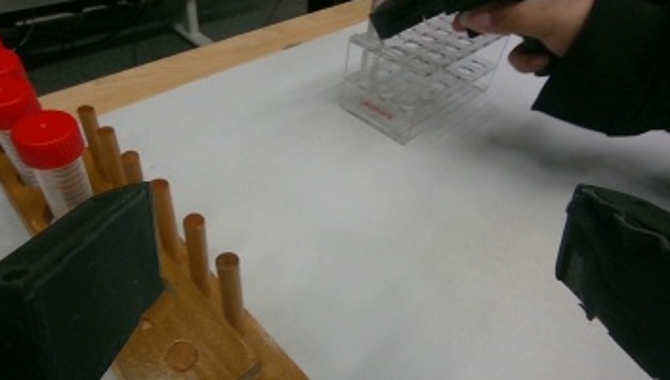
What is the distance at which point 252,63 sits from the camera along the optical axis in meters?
0.452

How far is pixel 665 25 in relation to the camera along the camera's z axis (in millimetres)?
280

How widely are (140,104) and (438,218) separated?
0.933ft

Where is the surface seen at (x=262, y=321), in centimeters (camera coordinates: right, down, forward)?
(-4.2, 7.5, 23.7)

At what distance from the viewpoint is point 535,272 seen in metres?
0.285

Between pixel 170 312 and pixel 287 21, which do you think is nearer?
pixel 170 312

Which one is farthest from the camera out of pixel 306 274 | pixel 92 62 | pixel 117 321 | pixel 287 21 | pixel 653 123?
pixel 92 62

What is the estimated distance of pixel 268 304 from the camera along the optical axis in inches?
9.66

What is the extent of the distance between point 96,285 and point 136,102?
35.8 cm

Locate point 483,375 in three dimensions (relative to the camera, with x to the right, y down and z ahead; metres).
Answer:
(0.081, 0.101, 0.229)

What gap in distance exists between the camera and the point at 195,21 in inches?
68.09

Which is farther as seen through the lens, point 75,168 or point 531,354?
point 531,354

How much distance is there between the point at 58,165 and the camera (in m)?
0.140

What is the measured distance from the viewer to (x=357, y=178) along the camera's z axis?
0.334 m

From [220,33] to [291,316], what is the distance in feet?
6.197

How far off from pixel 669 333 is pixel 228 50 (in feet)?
1.712

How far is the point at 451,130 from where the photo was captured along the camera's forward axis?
15.67 inches

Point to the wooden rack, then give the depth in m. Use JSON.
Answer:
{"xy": [191, 356], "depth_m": 0.134}
